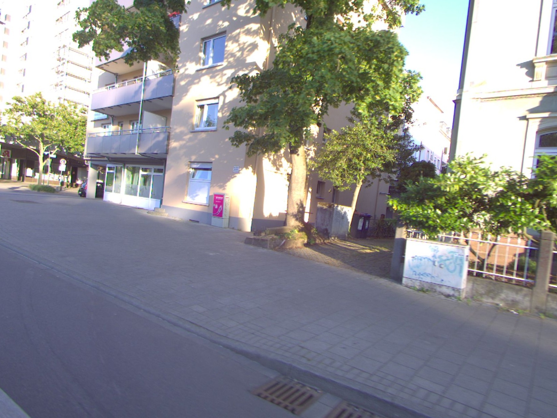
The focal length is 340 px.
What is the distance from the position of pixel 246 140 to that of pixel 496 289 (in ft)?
26.2

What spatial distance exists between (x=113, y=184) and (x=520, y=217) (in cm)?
2450

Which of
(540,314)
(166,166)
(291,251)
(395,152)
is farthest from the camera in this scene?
(166,166)

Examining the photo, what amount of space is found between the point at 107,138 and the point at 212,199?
10656 millimetres

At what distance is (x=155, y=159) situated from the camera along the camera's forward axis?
68.6 ft

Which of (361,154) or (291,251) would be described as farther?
(361,154)

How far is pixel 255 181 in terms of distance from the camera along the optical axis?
564 inches

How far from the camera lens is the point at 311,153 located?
17213 millimetres

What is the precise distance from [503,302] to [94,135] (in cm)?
2489

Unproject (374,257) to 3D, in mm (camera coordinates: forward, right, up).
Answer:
(9895, 2794, -1357)

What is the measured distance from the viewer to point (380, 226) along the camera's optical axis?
16305 mm

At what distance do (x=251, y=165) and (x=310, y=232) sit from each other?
4.18 m

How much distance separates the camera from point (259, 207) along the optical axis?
14710mm

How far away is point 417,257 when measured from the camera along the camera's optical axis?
6.75 meters

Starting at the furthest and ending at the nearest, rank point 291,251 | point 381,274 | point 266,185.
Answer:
point 266,185 → point 291,251 → point 381,274

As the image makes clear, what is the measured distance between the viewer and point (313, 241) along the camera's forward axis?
1107 cm

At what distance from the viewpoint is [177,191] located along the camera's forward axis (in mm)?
16749

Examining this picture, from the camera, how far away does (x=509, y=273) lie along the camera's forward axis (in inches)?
287

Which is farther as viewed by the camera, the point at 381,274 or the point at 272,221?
the point at 272,221

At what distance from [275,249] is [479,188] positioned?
5.55 metres

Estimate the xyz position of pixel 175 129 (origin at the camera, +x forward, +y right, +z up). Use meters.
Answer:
(17.20, -5.05, 3.75)

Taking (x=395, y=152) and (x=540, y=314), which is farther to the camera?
(x=395, y=152)

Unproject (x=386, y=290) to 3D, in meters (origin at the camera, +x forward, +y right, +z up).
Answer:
(6.39, 2.06, -1.49)
